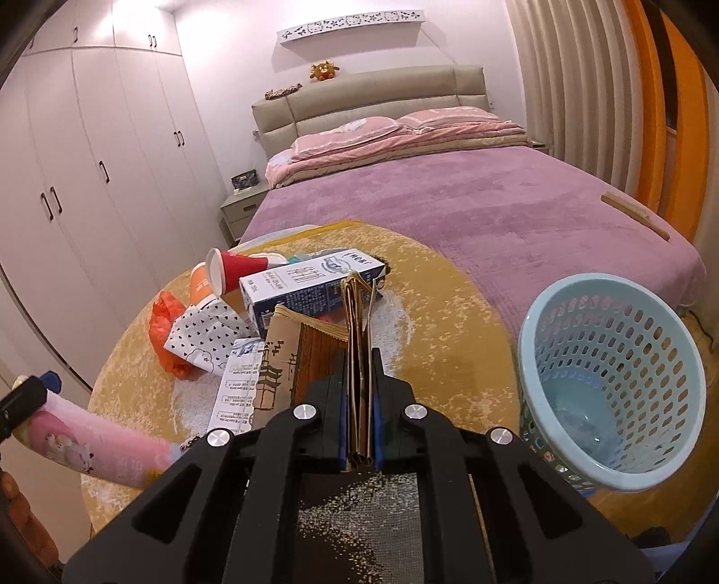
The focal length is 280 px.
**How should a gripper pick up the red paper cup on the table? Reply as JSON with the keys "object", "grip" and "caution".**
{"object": "red paper cup", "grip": "close gently around the sides of the cup", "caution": "squeezing too hard could crush it"}

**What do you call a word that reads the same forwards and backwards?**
A palindrome

**Camera-to-point at pixel (357, 324) range, in m? Number only.**
0.114

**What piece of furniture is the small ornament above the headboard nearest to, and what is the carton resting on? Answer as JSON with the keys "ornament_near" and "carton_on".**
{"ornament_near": "bed", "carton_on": "round table"}

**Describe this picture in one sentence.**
A black gripper reaches over a round, cluttered table in a bedroom, with a bed, white wardrobes and a plastic basket around it.

**Please report the distance between the lens and pixel (202, 183). Use m. Number only.**
1.742

**Is pixel (326, 486) or pixel (418, 334) the nearer one?**
pixel (326, 486)

